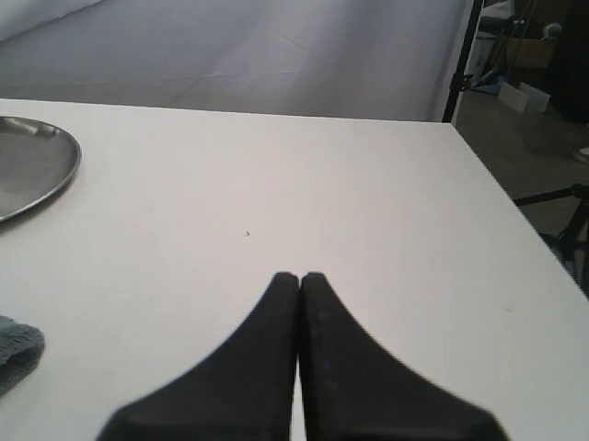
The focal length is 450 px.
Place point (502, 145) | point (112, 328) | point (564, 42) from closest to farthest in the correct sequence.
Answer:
point (112, 328) → point (502, 145) → point (564, 42)

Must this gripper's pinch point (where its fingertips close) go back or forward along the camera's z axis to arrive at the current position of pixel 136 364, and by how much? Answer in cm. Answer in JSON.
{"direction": "forward", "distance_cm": 18.9}

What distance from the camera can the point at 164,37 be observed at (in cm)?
111.7

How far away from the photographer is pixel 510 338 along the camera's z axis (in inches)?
14.08

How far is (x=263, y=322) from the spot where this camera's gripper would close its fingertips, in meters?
0.034

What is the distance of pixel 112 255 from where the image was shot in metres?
0.397

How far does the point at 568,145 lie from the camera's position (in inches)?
94.33

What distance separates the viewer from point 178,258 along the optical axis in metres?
0.402

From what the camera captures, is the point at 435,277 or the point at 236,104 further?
the point at 236,104

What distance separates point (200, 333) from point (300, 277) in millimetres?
101

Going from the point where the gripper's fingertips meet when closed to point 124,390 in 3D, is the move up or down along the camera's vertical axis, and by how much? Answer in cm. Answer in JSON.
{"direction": "down", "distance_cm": 8.7}

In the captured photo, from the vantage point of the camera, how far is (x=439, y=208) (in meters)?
0.508

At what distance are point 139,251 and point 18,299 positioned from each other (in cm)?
9.7

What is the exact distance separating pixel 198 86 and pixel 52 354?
977 mm

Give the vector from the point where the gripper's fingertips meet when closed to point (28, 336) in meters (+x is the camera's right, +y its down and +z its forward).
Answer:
(-0.163, 0.048, 0.159)

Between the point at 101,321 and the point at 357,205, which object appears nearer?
the point at 101,321

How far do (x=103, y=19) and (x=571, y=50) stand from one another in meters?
2.796

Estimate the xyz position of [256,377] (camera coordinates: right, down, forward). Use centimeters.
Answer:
(-0.6, 2.6, 6.7)

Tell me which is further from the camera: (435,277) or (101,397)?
(435,277)

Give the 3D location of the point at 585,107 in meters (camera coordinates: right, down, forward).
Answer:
(1.697, -0.555, 2.661)

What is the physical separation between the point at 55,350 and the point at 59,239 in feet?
0.418

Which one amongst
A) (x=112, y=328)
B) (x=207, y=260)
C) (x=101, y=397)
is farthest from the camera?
(x=207, y=260)

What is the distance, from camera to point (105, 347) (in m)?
0.318

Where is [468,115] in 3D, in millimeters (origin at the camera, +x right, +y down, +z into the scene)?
(1020, -508, 2658)

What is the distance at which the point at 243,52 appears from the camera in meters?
1.152

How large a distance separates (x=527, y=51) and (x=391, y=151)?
3146 millimetres

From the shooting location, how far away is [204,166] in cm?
54.4
